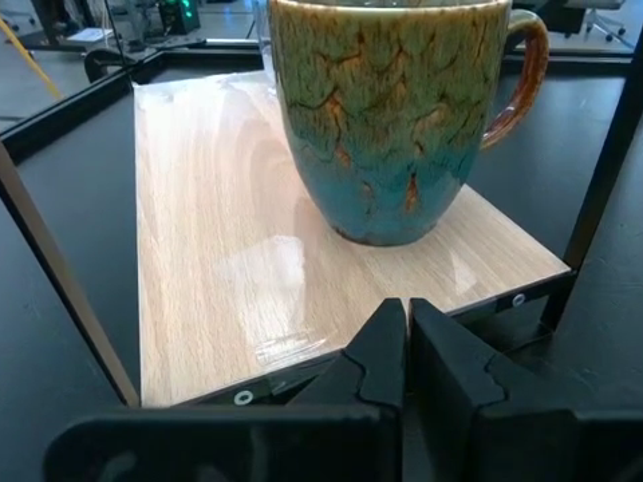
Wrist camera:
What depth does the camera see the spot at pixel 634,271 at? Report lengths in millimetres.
272
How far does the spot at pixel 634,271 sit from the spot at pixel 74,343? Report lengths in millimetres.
355
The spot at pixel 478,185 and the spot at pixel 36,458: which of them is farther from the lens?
spot at pixel 478,185
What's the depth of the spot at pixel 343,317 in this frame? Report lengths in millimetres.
192
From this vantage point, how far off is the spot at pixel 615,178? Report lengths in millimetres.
174
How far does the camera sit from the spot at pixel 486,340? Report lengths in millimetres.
237
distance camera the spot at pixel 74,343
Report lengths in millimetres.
261
